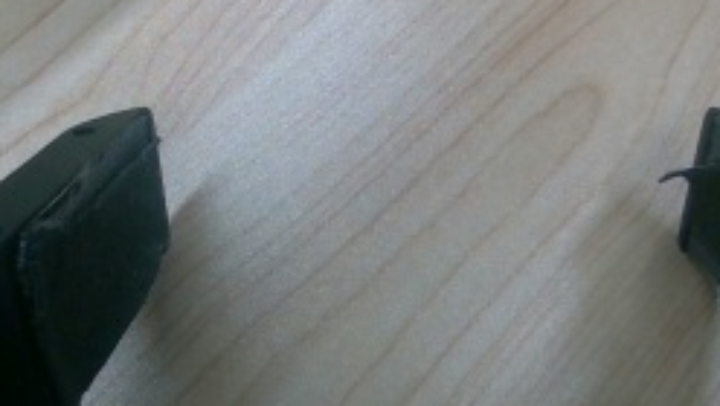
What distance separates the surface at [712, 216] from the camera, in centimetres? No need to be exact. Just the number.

8

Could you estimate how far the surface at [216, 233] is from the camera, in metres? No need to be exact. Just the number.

0.10

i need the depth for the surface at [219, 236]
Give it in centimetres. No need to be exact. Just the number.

10

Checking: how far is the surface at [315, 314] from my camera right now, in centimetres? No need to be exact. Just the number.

10

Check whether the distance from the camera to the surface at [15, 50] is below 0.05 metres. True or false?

false

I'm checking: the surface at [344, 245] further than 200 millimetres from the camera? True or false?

false

